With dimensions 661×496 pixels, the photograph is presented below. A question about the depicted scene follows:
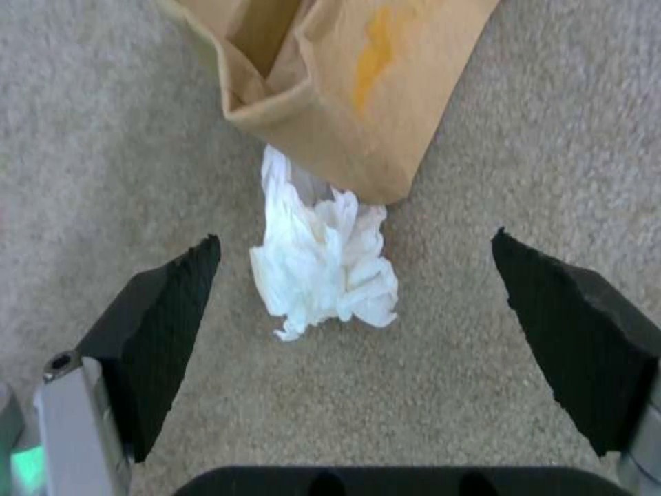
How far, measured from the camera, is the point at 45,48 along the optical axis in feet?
0.75

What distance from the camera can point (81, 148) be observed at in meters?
0.21

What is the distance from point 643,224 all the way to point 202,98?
22.9cm

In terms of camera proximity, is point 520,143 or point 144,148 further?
point 144,148

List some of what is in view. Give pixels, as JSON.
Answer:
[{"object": "paper bag", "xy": [344, 75]}]

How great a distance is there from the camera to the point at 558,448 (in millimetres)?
147

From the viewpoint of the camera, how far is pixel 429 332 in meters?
0.16

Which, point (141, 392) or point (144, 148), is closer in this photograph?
point (141, 392)

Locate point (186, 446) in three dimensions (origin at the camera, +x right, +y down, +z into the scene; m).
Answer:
(-0.079, 0.081, 0.182)

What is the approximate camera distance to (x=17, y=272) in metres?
0.22

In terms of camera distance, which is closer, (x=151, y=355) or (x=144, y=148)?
(x=151, y=355)

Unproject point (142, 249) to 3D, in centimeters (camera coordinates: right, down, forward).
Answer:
(-11.2, 0.0, 19.8)

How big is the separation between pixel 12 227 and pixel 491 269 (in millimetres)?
293

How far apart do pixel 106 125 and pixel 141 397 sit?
0.616ft

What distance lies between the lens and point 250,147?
7.48 inches

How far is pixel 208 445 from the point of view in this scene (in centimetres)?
17.9

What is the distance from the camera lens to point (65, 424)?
0.203ft

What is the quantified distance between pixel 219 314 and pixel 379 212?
97mm
